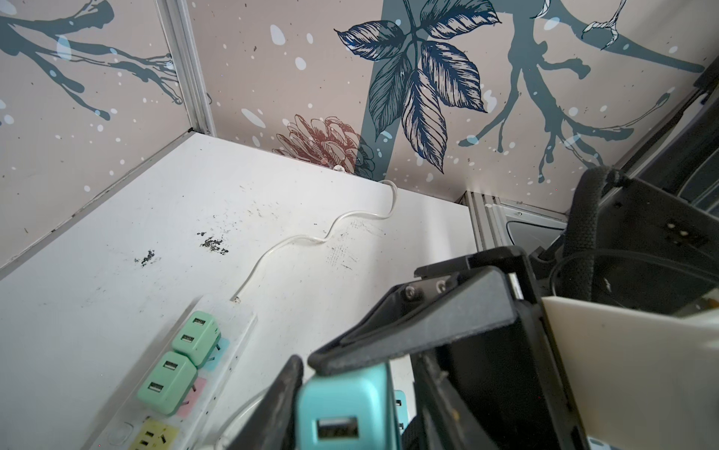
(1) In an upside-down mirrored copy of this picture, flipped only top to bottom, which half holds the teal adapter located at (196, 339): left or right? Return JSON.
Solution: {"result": "left"}
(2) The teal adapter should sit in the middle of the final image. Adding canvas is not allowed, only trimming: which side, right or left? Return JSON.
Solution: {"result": "right"}
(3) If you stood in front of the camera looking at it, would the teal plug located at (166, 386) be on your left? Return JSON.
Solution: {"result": "no"}
